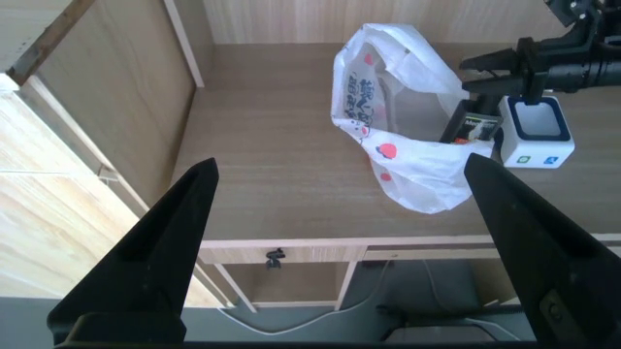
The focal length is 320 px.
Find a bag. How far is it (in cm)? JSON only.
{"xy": [398, 92], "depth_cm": 63.5}
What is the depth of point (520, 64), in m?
0.408
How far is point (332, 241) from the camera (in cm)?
47.7
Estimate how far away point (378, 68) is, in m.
0.610
